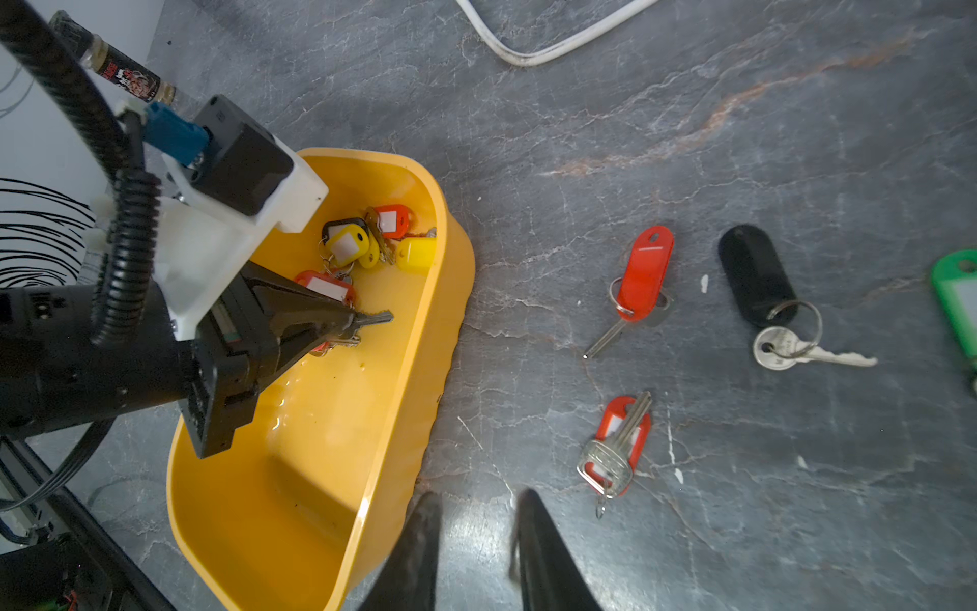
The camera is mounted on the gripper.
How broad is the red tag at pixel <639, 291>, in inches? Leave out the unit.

0.8

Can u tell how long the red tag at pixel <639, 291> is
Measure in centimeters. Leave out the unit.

4.9

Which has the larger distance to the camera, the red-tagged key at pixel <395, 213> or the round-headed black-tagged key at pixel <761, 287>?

red-tagged key

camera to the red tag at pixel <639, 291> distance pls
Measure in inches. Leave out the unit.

6.8

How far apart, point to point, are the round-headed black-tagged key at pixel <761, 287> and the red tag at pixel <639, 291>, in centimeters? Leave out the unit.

5.3

